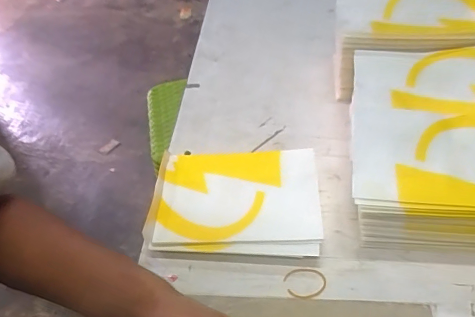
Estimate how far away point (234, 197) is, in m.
0.426
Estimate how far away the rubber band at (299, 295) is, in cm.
38.5
